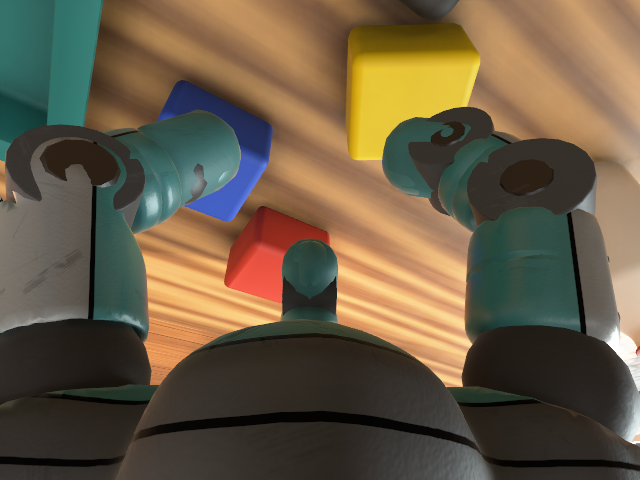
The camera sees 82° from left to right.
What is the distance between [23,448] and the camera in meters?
0.042

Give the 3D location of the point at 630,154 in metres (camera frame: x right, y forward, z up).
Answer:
(0.306, 0.364, 0.084)

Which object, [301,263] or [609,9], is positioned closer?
[301,263]

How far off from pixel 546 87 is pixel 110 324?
0.366 meters

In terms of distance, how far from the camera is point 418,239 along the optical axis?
0.462m

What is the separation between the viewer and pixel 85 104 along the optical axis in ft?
0.860

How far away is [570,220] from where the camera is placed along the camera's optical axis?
0.214 feet

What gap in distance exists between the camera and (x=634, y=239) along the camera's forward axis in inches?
12.01

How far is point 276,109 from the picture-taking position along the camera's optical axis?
326 mm

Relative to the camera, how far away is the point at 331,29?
0.276m

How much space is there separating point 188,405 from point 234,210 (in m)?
0.316

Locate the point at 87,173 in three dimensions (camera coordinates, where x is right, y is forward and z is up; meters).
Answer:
(-0.044, 0.070, 0.013)

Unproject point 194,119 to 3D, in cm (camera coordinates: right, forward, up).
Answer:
(-3.3, 9.8, 3.2)

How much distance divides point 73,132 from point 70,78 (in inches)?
8.91

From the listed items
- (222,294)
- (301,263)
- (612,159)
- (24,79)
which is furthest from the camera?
(222,294)

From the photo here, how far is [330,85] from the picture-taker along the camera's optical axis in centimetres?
30.9

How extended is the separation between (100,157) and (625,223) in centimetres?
38.9

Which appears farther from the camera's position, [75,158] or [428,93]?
[428,93]

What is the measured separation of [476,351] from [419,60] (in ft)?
0.735

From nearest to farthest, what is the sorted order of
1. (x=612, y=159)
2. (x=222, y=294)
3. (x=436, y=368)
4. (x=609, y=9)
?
(x=609, y=9)
(x=612, y=159)
(x=222, y=294)
(x=436, y=368)

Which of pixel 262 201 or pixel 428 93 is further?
pixel 262 201

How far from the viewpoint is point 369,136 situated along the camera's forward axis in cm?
28.0

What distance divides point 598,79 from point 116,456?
39.9 centimetres
